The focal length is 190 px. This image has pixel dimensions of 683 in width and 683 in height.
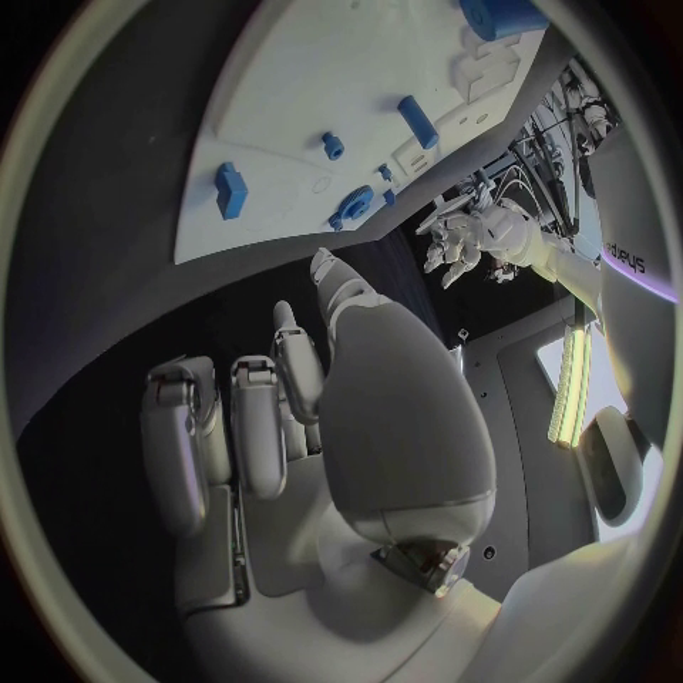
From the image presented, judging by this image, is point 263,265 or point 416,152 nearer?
point 416,152

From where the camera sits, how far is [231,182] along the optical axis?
9.3 centimetres

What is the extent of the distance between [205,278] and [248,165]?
5.96 inches

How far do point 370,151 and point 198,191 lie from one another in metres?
0.174

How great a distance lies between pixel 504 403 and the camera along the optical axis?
149.7 centimetres

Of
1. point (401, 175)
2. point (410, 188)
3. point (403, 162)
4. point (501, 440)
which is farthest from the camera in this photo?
point (501, 440)

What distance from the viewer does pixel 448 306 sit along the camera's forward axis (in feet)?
9.003

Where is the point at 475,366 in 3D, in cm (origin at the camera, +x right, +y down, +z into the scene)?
(193.3, 27.8, 222.6)

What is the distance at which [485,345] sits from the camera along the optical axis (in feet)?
7.949

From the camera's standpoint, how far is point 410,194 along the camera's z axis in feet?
1.348

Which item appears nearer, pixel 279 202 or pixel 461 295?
pixel 279 202

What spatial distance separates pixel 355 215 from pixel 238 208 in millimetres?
212

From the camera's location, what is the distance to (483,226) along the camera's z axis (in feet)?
0.972

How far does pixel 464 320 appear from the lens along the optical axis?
271.6 centimetres

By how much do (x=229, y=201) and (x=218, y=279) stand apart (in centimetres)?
17.3

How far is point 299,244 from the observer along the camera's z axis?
13.01 inches

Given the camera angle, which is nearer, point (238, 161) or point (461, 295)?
point (238, 161)

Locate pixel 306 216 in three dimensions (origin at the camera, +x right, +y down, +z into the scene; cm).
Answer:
(-4.0, -13.5, 23.9)

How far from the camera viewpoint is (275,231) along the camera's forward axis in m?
0.222

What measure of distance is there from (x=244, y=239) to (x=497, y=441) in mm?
2050

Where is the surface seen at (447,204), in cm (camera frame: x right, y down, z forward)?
(93.2, -91.8, 128.8)

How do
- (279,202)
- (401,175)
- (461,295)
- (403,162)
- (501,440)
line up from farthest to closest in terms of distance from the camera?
(461,295)
(501,440)
(401,175)
(403,162)
(279,202)

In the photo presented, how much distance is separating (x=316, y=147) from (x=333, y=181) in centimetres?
7.1
